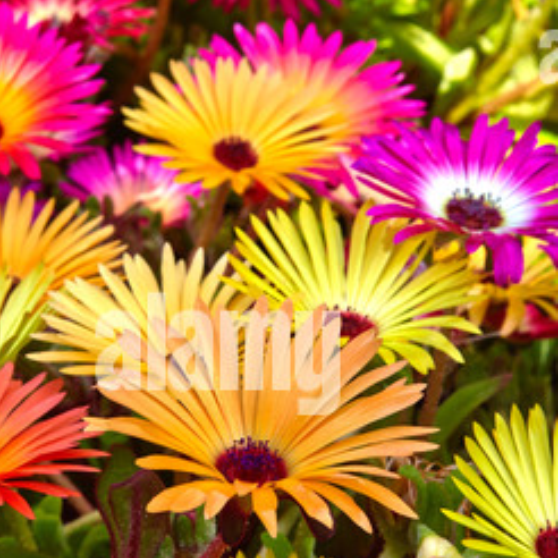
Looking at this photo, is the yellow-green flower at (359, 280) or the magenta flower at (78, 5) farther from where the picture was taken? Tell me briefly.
The magenta flower is further.
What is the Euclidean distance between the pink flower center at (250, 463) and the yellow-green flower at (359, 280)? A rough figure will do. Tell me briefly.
Close to 6cm.
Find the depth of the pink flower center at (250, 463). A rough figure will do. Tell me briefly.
29cm.
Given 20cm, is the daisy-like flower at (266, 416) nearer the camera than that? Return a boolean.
False
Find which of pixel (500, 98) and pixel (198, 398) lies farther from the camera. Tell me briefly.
The more distant is pixel (500, 98).
